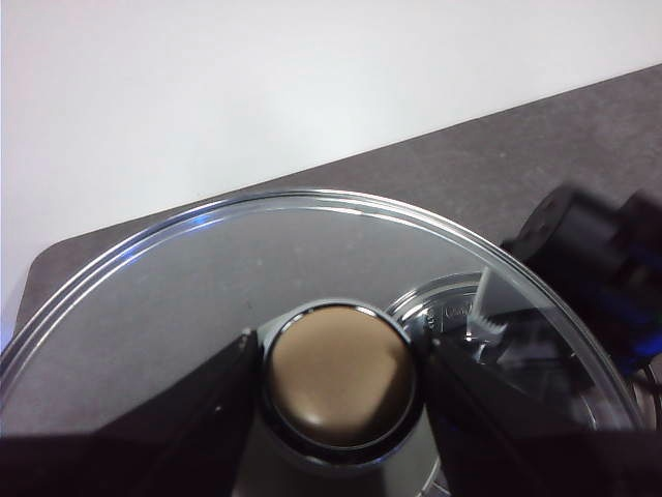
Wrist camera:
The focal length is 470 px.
what's the gap in depth from point (14,141) to point (235,189)
I need it in cm.
roughly 16.3 cm
Determine the distance from point (235,189) to point (460,181). I need it in cm.
roughly 40.7 cm
Checking: how far is point (379,437) from my camera right now? I need it in cm.
roughly 10.7 cm
I'm wondering how far point (14,141) is from point (270,328). I need it in cm.
roughly 76.9 cm
Let me know the depth of point (602,284). I need it in cm.
roughly 27.0 cm
